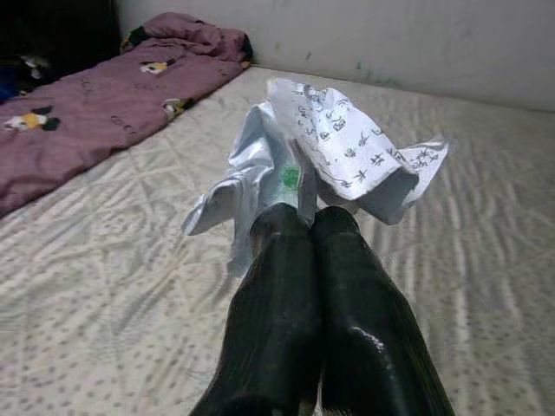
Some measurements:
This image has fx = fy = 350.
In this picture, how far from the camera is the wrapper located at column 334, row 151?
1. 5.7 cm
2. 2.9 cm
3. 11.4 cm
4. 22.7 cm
3
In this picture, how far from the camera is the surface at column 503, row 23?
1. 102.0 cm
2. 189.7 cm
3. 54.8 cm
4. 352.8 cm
1
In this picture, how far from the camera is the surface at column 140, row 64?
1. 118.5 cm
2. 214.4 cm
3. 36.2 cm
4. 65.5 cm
1
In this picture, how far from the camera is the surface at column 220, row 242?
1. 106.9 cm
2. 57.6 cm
2
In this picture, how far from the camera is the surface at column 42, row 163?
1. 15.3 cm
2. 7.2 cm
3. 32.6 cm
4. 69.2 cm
4
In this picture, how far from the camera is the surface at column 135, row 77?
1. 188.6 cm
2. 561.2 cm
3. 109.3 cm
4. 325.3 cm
3
